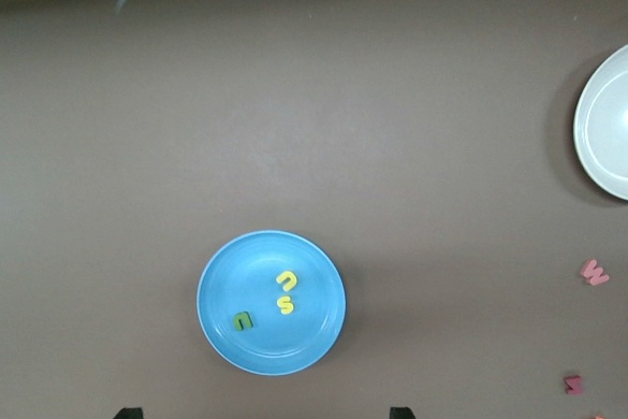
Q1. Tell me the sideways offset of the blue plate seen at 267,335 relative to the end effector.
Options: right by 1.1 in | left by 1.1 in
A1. left by 1.1 in

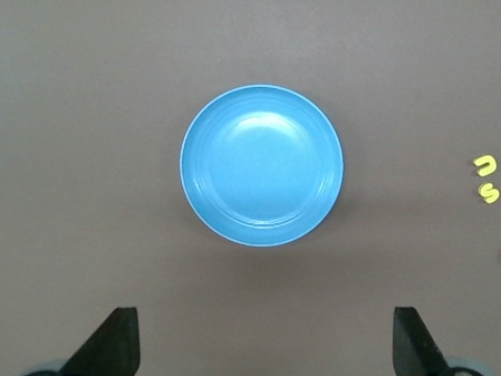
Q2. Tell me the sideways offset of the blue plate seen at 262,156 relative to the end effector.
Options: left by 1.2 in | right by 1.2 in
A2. left by 1.2 in

